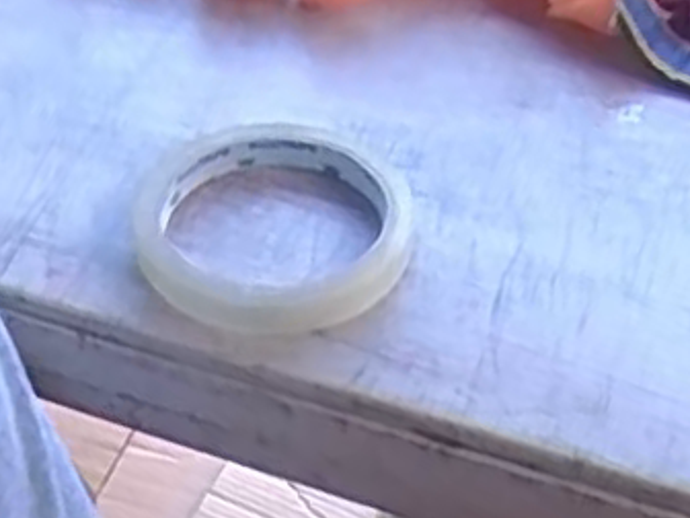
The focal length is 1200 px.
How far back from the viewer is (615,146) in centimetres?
44.3

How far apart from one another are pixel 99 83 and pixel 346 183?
11.7 cm

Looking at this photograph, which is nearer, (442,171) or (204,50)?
(442,171)

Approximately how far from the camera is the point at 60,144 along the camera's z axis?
0.434 metres

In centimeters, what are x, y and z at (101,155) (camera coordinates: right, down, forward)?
(-8.8, -3.8, 43.0)

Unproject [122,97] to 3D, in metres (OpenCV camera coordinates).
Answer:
(-0.086, -0.062, 0.455)

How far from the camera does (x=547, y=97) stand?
462mm

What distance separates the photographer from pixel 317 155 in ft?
1.365

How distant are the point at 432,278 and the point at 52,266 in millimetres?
124

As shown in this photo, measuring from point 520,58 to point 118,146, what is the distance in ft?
0.546

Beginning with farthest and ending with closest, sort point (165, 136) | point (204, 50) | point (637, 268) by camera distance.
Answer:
1. point (204, 50)
2. point (165, 136)
3. point (637, 268)

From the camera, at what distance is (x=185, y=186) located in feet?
1.330

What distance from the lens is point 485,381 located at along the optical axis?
35.8cm

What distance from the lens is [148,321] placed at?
37.2 cm

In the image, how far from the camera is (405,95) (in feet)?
1.497

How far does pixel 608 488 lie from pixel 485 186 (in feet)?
0.401

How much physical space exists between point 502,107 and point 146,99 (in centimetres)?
13.5

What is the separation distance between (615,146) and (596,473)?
14.7cm

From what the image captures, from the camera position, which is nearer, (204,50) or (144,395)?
(144,395)

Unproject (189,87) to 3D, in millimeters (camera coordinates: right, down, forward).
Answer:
(-60, -66, 459)

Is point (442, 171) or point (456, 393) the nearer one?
point (456, 393)

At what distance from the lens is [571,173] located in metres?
0.428

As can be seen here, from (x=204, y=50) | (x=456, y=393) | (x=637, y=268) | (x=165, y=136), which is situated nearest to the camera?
(x=456, y=393)
